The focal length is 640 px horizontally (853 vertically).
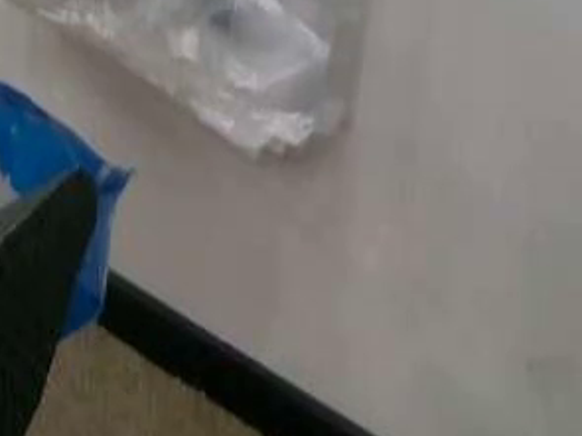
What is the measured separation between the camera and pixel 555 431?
1.494 ft

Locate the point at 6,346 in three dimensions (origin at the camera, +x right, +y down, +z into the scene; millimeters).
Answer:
(-40, 13, 90)

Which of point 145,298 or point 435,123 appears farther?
point 145,298

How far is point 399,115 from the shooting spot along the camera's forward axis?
446mm

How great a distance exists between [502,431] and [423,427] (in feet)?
0.20

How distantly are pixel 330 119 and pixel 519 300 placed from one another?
16.0cm

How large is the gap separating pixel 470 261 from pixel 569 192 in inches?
2.96

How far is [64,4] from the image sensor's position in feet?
1.63

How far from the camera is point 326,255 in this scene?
501 mm

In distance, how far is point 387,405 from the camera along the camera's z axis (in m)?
0.51

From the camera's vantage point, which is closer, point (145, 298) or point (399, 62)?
point (399, 62)

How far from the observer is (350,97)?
0.45 metres

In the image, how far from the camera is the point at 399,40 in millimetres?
432

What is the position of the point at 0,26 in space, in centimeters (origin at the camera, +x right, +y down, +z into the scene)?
(-27.4, -13.6, 60.0)

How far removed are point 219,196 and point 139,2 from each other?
134mm

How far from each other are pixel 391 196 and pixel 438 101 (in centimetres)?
6.3

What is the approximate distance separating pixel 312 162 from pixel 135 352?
240mm

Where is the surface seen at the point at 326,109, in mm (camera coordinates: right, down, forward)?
(24, -54, 424)

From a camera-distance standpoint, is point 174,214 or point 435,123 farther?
point 174,214

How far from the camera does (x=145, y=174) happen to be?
56.2 centimetres

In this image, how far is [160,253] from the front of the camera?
57.8 centimetres
